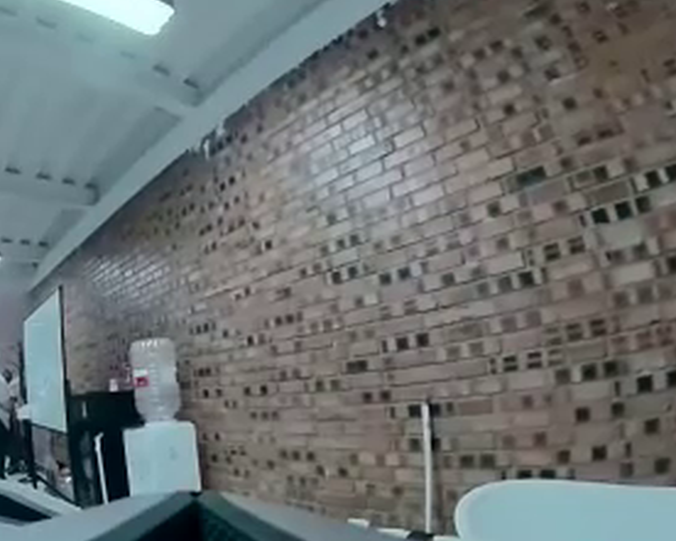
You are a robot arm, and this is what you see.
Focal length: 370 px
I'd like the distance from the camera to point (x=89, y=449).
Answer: 1.51 meters
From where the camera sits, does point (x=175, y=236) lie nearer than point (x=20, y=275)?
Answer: Yes
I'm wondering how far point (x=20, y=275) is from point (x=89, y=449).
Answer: 3.00 meters
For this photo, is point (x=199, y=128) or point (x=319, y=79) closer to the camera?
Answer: Point (x=319, y=79)
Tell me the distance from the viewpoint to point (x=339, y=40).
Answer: 1.59 meters
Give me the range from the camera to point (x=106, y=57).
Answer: 1.58 meters
